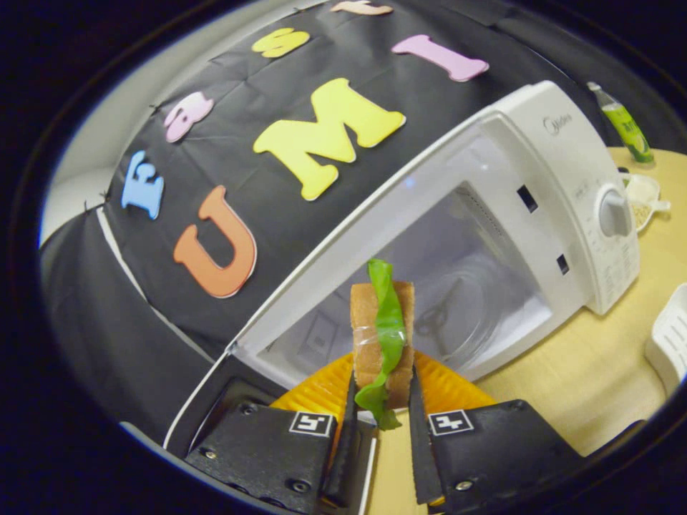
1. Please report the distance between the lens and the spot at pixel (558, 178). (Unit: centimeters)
Maybe 8.9 cm.
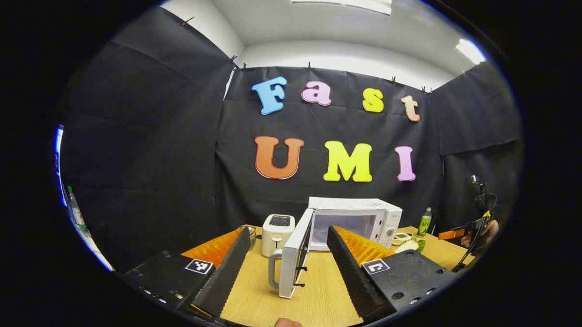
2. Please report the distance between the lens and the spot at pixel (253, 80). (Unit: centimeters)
Maybe 109.8 cm.
